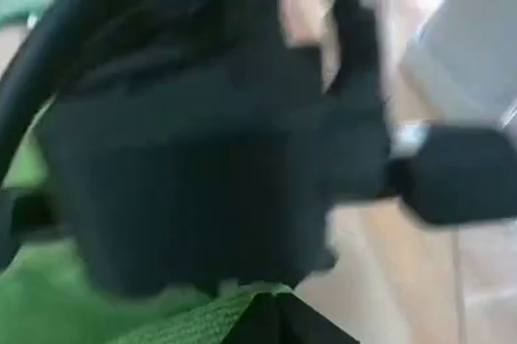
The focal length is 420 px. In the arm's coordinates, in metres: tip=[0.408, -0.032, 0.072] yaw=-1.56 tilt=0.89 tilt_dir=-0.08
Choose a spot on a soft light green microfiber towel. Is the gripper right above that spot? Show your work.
Soft light green microfiber towel: pixel (46, 339)
Going straight down, the gripper lands at: (272, 307)
Error right in the image ≈ -0.079 m
Error up in the image ≈ 0.011 m (measured parallel to the ground, though from here the point appears below the landing spot)
Image right, in the arm's axes = (cos(yaw), sin(yaw)) = (cos(-1.56), sin(-1.56)) = (0.011, -1.000)
Image up, in the arm's axes = (-sin(yaw), cos(yaw)) = (1.000, 0.011)
Move = error right × image right + error up × image up = -0.079 × (0.011, -1.000) + 0.011 × (1.000, 0.011) = (0.010, 0.079) m
Goal = tip + move = (0.408, -0.032) + (0.010, 0.079) = (0.418, 0.047) m
Distance to move = √(0.010² + 0.079²) = 0.080 m
Lined up (within 0.02 m)? 0.080 ≥ 0.02, so no
